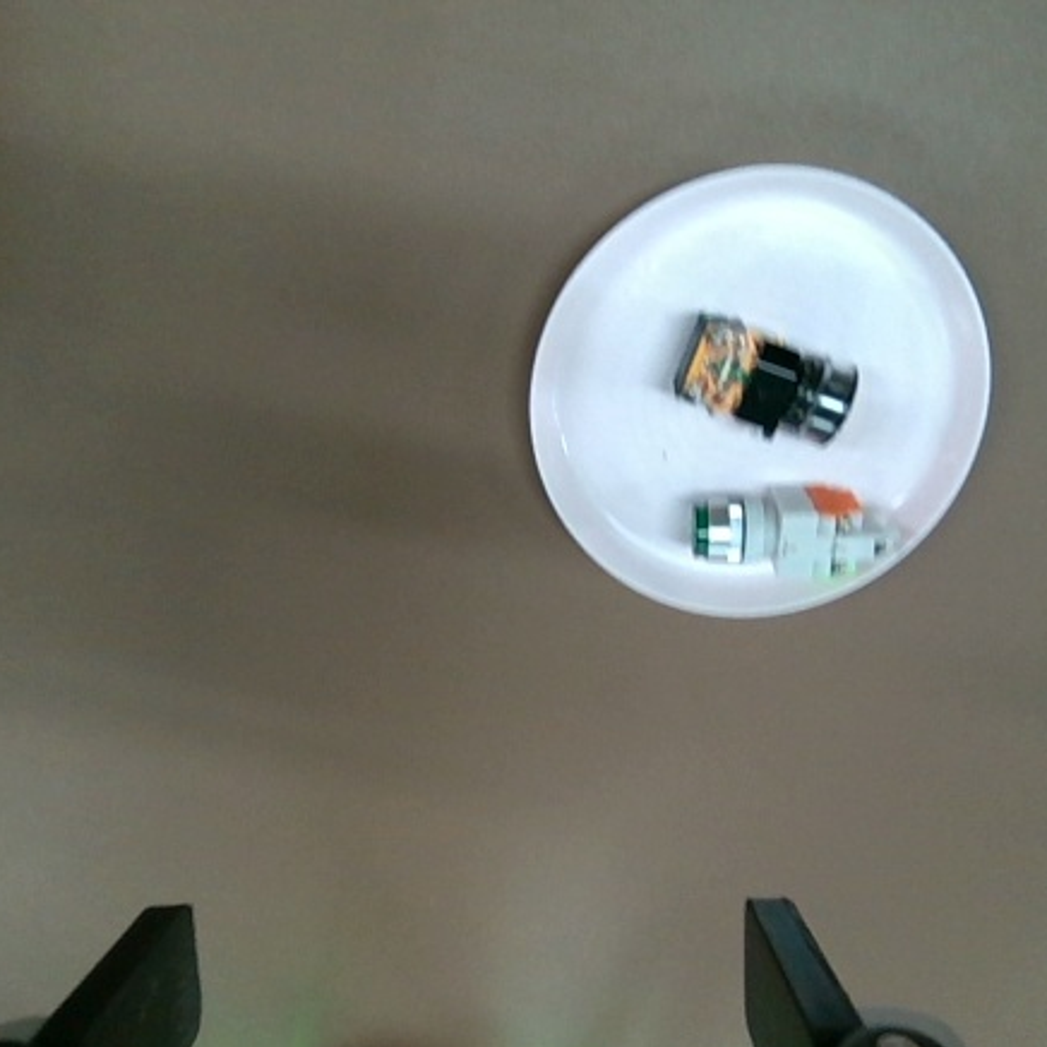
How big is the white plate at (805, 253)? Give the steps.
Actual size ≈ 18.2 cm
Edges: (531, 391), (988, 391)
Apparent size = 988 − 531 = 457 px
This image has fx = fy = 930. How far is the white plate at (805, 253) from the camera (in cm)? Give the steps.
Depth = focal length × actual size ÷ apparent size = 930 × 18.2 ÷ 457 = 37.0 cm
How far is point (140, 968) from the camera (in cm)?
12.7
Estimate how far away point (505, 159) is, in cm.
35.9
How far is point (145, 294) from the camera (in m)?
0.388
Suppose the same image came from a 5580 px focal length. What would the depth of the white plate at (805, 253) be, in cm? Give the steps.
Depth = focal length × actual size ÷ apparent size = 5580 × 18.2 ÷ 457 = 222.2 cm
